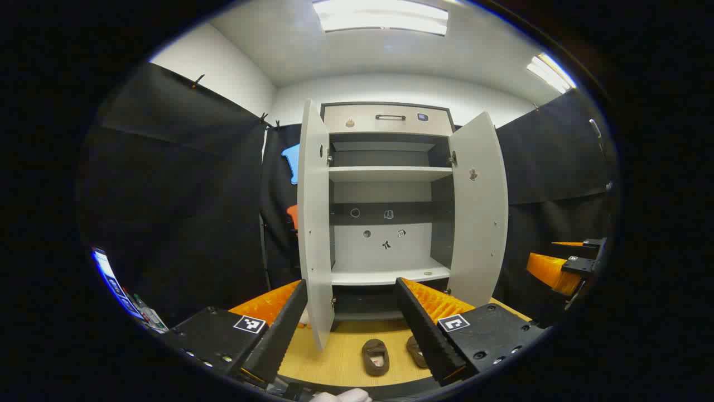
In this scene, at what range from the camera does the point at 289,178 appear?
1148mm

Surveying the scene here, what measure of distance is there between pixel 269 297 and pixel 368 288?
0.819 meters

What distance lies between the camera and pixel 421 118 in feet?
1.897

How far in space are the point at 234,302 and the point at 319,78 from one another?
2449 mm

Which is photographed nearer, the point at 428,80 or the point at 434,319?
the point at 434,319

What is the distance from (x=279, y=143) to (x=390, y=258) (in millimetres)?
1132

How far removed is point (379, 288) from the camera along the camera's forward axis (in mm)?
805

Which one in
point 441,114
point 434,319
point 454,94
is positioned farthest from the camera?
point 454,94

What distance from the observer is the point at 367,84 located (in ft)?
4.962

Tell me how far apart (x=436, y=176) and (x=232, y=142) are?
1082 millimetres

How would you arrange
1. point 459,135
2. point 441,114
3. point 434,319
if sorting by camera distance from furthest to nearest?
point 441,114 > point 459,135 > point 434,319

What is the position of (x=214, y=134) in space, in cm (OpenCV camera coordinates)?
(-73.0, -40.3, 63.1)

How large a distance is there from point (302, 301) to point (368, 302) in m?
0.729

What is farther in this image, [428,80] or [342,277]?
[428,80]

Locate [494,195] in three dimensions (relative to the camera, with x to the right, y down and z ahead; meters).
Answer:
(0.357, -0.024, 0.361)

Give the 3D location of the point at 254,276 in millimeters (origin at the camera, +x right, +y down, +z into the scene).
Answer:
(-674, 547, 942)

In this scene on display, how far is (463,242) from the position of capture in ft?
1.686

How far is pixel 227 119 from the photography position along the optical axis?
2.258ft

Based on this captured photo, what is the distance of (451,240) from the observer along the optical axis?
61.5cm

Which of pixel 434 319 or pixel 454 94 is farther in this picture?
pixel 454 94

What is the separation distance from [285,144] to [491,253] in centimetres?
134.2

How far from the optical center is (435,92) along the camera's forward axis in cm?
145.5

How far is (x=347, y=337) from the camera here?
1.809ft
